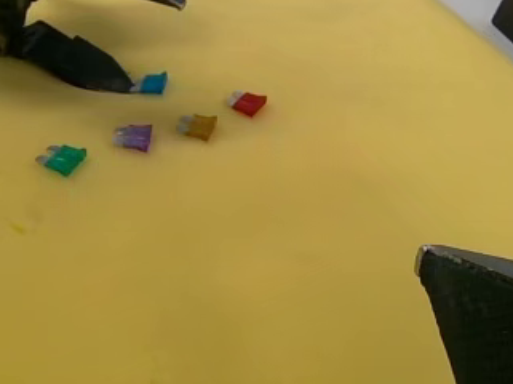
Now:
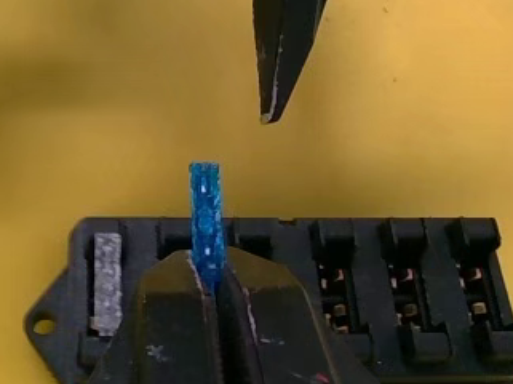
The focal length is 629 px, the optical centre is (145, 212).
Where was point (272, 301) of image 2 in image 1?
on the gripper
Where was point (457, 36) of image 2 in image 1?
out of view
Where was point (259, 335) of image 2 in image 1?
on the gripper
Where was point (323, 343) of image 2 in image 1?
on the gripper
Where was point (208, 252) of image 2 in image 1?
on the gripper
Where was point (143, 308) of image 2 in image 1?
on the gripper
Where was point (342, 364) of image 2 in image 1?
on the gripper
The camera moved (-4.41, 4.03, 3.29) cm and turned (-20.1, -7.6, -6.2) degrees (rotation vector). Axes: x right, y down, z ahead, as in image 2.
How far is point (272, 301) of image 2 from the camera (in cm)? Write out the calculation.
Same point in image 1: it moves with the camera, so can't triangulate
Depth ≈ 7.4 cm
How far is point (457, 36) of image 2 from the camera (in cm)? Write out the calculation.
Same point in image 1: out of view, so can't triangulate
Depth ≈ 18.7 cm
